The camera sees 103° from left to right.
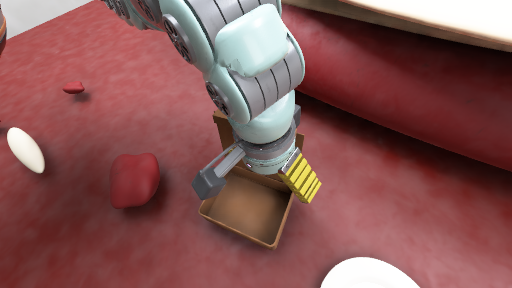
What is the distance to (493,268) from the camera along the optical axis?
1.112 ft

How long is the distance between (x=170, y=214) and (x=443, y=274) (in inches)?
20.27

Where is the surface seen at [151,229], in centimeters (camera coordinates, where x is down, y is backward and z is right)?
(18.2, -44.1, -22.3)

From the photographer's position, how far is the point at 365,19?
38.3 centimetres

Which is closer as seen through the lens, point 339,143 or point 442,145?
point 442,145

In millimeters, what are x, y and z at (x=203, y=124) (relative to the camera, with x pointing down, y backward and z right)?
(-56, -595, -151)

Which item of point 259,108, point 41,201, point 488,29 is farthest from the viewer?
point 41,201

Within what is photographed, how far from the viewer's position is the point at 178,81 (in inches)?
28.49

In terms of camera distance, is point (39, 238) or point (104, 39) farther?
point (104, 39)

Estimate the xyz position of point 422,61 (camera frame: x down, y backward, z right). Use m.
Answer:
(-0.138, -0.345, 0.278)

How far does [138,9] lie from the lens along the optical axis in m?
0.180

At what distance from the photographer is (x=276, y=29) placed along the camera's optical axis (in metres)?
0.135

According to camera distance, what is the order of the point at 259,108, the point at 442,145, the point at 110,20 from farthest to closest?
1. the point at 110,20
2. the point at 442,145
3. the point at 259,108

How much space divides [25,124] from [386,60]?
1.053 m

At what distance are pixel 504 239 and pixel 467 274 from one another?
3.94 inches

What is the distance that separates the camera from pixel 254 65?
0.132m

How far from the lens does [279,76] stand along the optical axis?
0.149m

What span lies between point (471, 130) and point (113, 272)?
68.6 cm

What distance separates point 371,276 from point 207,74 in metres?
0.402

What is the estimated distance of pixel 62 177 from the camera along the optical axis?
546mm

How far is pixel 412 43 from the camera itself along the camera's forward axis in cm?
35.2

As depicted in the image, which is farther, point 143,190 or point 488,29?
point 143,190

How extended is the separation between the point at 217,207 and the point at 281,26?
0.389 meters
